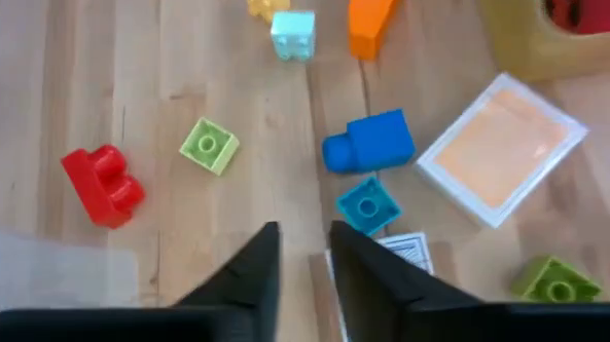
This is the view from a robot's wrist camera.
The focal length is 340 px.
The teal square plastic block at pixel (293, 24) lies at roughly 253 millimeters from the camera.
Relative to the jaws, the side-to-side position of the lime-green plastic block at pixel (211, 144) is 64 millimeters to the left.
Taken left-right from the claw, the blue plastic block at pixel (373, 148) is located 53 millimeters to the right.
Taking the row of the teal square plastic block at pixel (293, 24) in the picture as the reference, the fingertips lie below it.
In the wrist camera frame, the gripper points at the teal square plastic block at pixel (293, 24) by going up.
